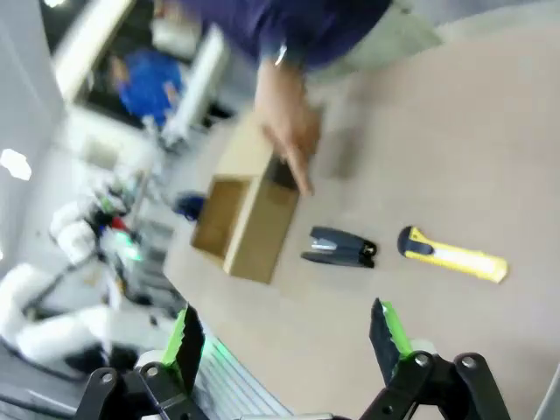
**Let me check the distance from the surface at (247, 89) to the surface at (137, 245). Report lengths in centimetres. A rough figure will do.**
230 cm.

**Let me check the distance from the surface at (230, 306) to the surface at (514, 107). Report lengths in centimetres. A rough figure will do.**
64 cm.

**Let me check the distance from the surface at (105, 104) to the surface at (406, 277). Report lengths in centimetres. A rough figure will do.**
622 cm.

